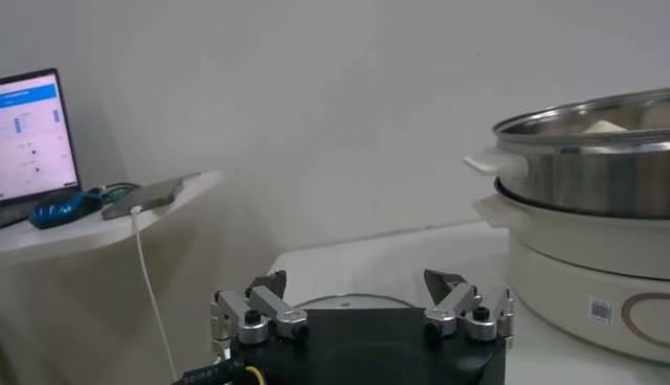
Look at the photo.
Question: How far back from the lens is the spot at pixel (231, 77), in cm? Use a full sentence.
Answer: The distance from the camera to the spot at pixel (231, 77) is 68.1 centimetres.

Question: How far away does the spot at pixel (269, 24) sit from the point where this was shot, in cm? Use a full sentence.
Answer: The estimated depth of the spot at pixel (269, 24) from the camera is 64.8 centimetres.

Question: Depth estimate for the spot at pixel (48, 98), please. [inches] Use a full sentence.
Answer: The distance from the camera to the spot at pixel (48, 98) is 25.1 inches.

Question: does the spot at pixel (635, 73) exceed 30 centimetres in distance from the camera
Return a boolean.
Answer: True

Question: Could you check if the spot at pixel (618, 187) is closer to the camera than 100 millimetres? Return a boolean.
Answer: False

